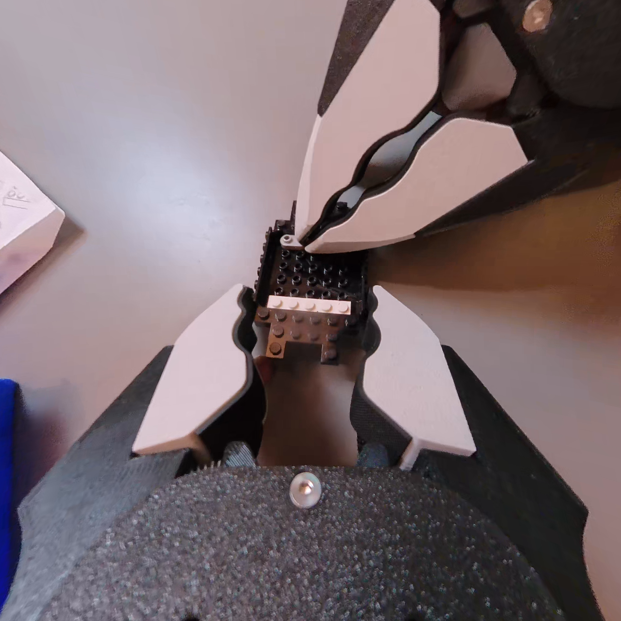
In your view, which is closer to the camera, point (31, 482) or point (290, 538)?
point (290, 538)

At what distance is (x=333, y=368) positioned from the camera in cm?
13.9

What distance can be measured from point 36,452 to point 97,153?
184mm

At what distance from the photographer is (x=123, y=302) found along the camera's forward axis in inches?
6.04

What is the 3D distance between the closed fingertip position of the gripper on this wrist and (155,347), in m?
0.09

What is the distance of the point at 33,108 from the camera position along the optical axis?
183mm

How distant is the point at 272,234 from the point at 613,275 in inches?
7.18

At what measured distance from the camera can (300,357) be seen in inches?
5.56

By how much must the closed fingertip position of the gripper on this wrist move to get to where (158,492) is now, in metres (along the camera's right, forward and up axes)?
(-0.027, -0.095, -0.043)

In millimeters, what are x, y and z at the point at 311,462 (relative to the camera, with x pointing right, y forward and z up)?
(1, 131, -76)

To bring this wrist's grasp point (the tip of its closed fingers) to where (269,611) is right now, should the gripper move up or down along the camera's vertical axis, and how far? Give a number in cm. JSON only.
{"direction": "down", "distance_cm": 5.1}

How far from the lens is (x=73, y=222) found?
16.5 centimetres

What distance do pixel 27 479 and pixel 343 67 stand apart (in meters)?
0.24

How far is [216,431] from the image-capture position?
63mm

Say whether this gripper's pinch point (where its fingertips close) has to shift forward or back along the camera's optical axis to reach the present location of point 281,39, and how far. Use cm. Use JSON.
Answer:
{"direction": "forward", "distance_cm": 3.7}

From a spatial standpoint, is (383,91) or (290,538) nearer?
(290,538)

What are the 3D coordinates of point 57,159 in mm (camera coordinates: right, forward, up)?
(-170, 175, 101)

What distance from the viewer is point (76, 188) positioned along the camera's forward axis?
169 mm

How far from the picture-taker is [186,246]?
0.517ft

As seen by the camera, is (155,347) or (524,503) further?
(155,347)

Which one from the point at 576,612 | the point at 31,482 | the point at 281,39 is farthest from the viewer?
the point at 281,39

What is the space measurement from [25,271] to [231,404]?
18.4cm

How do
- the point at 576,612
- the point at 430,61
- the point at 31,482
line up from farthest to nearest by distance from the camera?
the point at 31,482, the point at 430,61, the point at 576,612

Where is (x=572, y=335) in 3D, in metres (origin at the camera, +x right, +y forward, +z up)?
(0.135, 0.134, -0.013)

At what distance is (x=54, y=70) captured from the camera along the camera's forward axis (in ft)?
0.62

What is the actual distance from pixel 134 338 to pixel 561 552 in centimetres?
18.0
